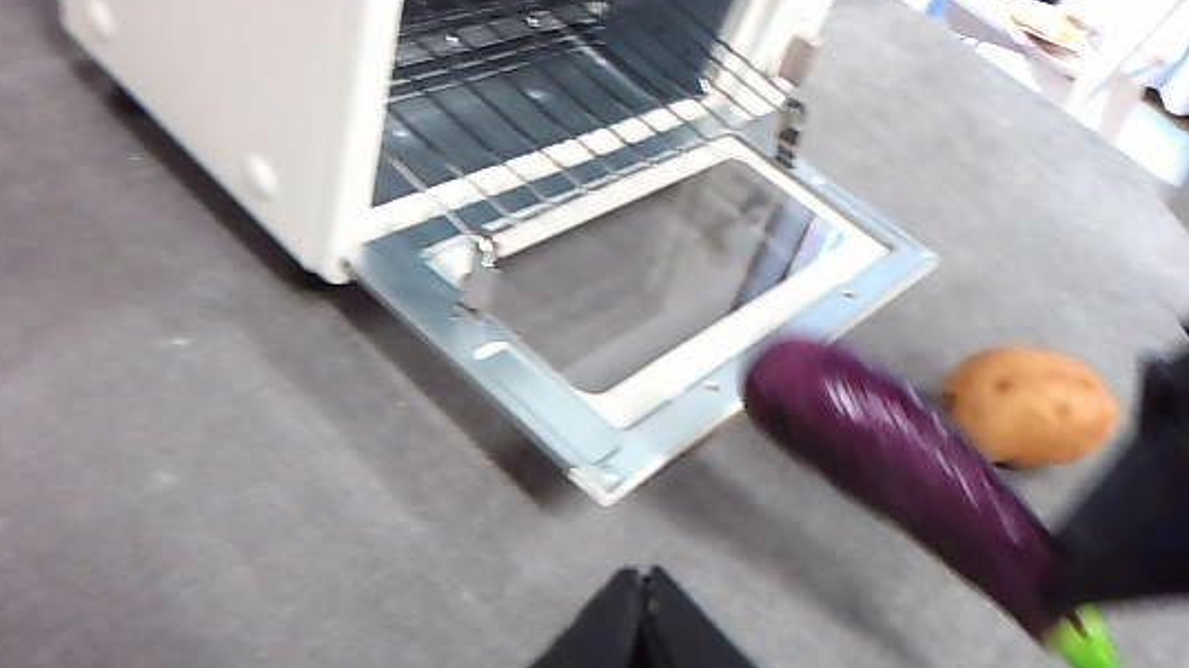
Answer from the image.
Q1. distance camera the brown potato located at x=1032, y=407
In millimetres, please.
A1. About 503 millimetres

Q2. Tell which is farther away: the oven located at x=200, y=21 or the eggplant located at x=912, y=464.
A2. The oven

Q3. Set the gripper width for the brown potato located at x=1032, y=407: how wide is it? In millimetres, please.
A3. About 60 millimetres

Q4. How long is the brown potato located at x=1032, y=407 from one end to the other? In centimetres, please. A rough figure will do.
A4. About 9 centimetres

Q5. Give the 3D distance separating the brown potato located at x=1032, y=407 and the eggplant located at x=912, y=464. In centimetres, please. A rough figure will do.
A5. About 19 centimetres

